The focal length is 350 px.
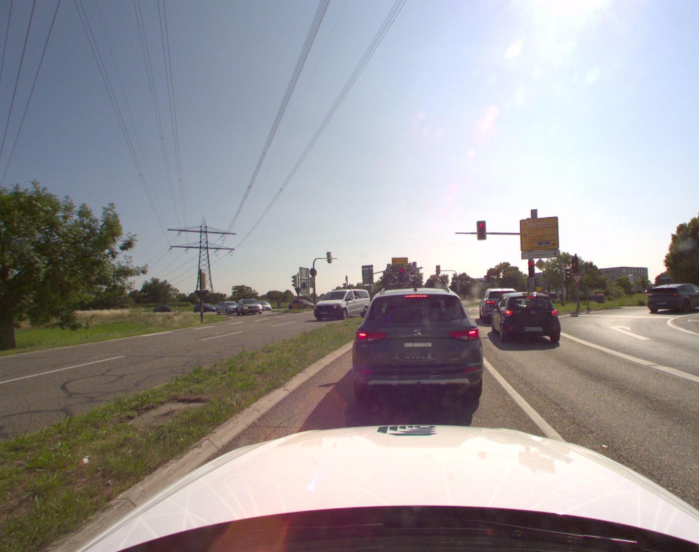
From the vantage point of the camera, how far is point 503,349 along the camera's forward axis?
8589mm

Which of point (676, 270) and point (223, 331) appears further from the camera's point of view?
point (676, 270)

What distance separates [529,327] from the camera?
941 cm

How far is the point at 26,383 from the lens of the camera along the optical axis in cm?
726

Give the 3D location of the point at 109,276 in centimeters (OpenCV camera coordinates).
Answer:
(-896, 4, 1513)

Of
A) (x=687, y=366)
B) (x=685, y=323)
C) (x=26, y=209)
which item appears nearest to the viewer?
(x=687, y=366)

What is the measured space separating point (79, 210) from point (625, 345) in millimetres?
19088

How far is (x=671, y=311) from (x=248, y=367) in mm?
21858

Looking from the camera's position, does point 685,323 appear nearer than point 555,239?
Yes

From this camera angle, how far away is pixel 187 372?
7426 mm

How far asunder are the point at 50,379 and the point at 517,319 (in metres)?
10.6

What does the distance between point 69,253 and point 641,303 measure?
113 ft

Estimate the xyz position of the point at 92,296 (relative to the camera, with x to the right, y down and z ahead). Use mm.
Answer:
(-11777, 988, 18678)

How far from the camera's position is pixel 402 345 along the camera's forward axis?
4.39 meters

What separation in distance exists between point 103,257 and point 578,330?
18431 mm

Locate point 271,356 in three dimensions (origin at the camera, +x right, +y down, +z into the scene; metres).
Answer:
(-1.65, 1.78, 8.17)

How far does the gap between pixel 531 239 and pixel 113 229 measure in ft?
75.7

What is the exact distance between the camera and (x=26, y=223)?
12.8m

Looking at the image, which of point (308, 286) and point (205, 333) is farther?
point (308, 286)

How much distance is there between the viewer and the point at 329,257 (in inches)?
1658

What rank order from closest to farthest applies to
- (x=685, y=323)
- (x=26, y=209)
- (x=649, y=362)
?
(x=649, y=362) < (x=685, y=323) < (x=26, y=209)

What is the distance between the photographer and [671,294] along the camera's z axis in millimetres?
16414

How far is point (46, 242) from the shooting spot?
44.7ft
